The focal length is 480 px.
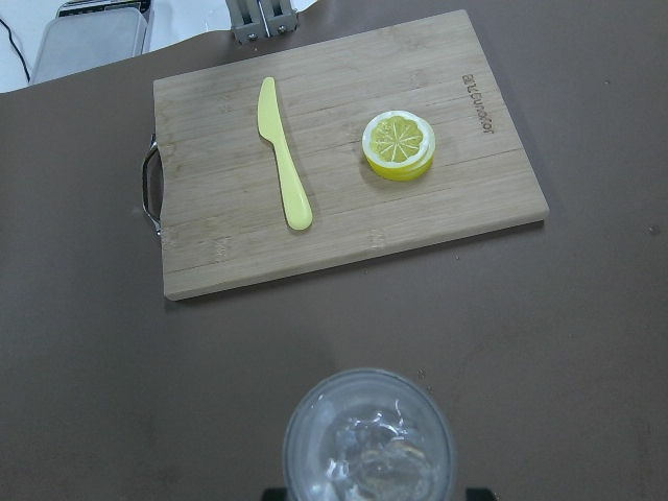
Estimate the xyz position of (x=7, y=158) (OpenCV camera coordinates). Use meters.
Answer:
(-0.344, -0.095, 0.505)

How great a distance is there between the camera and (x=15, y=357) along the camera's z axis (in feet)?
1.373

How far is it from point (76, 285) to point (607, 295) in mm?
455

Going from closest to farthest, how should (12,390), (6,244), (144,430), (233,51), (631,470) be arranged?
(631,470) < (144,430) < (12,390) < (6,244) < (233,51)

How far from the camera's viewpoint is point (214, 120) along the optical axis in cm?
47.3

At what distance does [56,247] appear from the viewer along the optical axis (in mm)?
456

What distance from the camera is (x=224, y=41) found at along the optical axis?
1.734ft

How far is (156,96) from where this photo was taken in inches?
19.41

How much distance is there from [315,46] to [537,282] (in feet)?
1.035

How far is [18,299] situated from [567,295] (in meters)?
0.478

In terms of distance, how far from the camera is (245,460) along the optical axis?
366mm

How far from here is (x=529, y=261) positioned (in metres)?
0.400

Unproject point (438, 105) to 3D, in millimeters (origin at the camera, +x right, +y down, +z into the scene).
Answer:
(97, -133, 450)

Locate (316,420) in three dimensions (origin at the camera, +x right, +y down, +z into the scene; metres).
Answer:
(-0.007, 0.068, 0.190)

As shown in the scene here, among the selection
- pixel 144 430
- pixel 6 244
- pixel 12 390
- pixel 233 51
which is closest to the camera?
pixel 144 430

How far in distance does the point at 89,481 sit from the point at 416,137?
382 millimetres

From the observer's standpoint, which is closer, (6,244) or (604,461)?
(604,461)

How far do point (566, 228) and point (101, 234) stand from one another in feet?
1.374

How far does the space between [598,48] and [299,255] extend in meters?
0.361

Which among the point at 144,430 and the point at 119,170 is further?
the point at 119,170

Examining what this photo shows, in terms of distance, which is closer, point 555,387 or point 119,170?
point 555,387

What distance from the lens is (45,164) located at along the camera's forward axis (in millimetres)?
496

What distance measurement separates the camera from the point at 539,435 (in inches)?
13.76
